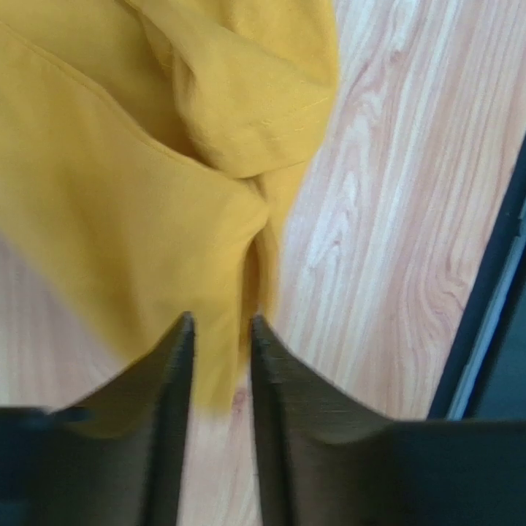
The approach depth from the fingertips to the yellow cloth at (118,117) is about 8.0 centimetres.
Measured against the claw, the yellow cloth at (118,117) lies left.
